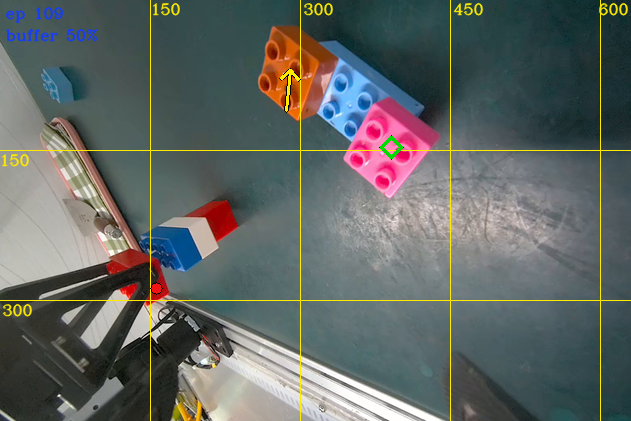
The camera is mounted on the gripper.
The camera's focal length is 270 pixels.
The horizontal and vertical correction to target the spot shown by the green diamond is 0.041m right and 0.059m up.
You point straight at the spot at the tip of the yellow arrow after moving 0.006m left and 0.088m up.
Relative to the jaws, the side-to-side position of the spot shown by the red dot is 0.128m left.
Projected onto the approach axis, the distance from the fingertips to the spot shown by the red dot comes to 0.125m.
